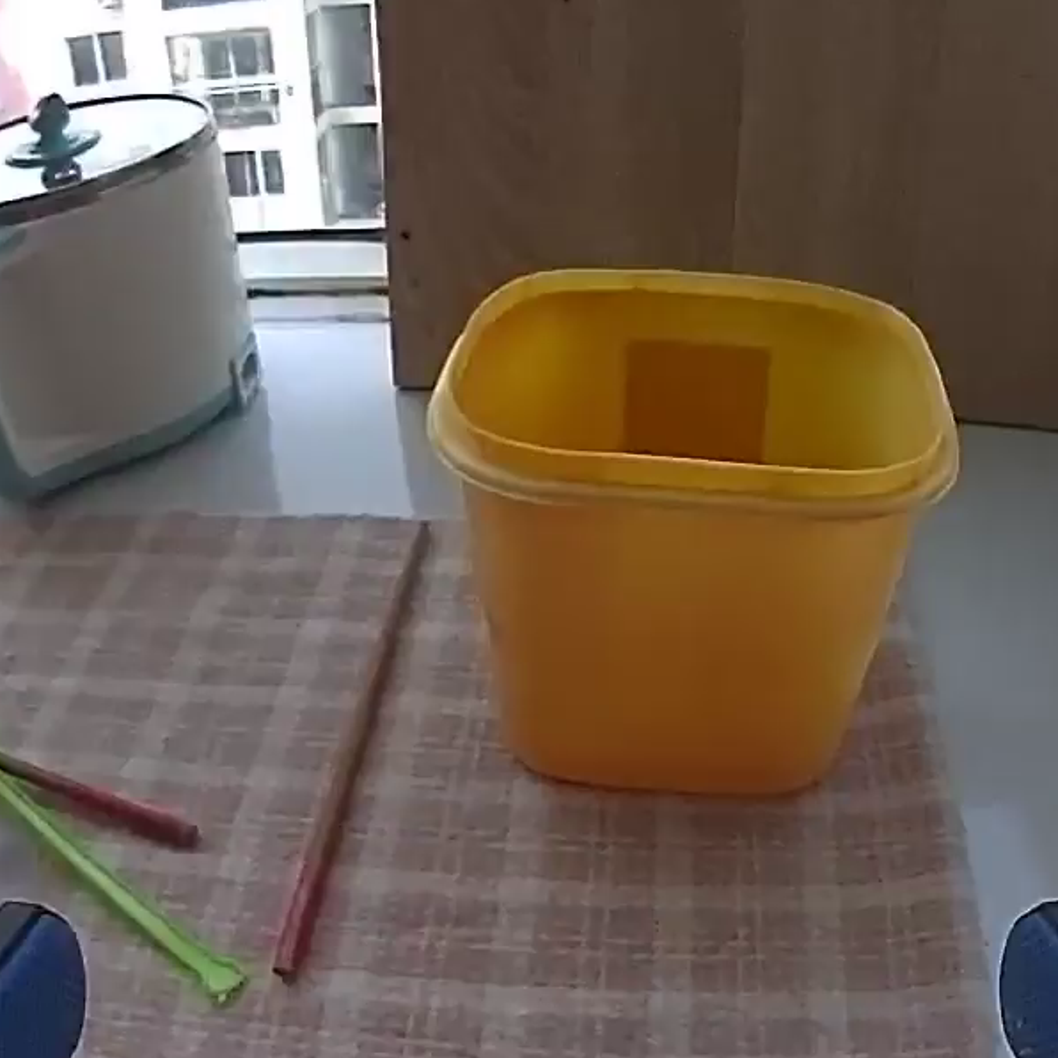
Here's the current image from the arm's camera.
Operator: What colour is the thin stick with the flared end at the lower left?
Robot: The stick with the flared end is bright green.
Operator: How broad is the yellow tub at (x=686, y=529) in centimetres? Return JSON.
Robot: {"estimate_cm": 12.0}
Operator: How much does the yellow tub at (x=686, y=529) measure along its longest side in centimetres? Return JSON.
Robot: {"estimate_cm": 17.2}
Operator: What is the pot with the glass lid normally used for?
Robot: It is normally used for cooking food.
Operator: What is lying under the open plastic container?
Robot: The container is standing on a checked woven placemat.
